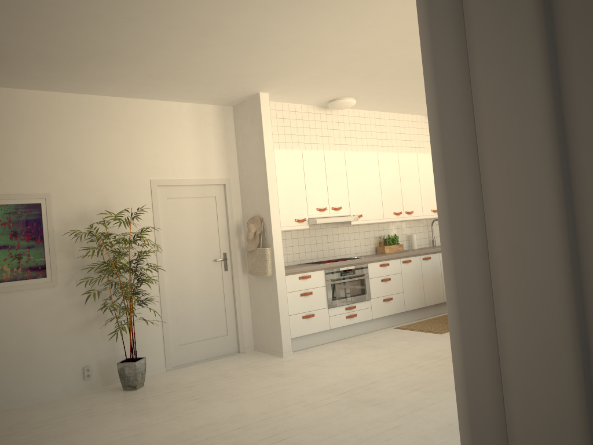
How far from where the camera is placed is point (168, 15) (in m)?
3.56

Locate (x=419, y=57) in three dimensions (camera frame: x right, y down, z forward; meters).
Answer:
(1.18, -1.56, 4.94)

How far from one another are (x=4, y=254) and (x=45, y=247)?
13.2 inches

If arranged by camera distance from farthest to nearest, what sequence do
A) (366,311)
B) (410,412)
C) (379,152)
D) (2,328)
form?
(379,152) > (366,311) > (2,328) > (410,412)

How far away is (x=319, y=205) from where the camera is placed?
6351 millimetres

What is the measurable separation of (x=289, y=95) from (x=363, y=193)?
1.73 meters

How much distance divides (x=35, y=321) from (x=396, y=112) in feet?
17.0

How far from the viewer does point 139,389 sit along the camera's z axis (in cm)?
480

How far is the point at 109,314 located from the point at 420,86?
167 inches

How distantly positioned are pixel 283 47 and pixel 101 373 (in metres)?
3.53

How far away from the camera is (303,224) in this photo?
6183 millimetres

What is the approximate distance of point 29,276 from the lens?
4716 mm

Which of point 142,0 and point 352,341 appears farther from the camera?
point 352,341

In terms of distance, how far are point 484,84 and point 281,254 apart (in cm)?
515

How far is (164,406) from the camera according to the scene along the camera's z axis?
4.22m

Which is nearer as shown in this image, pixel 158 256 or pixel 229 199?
pixel 158 256

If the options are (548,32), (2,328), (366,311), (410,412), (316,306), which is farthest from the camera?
(366,311)

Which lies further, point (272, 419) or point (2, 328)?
point (2, 328)

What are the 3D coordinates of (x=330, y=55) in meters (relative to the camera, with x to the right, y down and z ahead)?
(0.31, -1.48, 4.67)

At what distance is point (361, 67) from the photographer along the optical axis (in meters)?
5.10

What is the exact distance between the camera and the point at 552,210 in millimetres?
446

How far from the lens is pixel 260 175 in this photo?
571 cm

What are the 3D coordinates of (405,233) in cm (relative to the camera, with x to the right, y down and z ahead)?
(164, 23, 770)
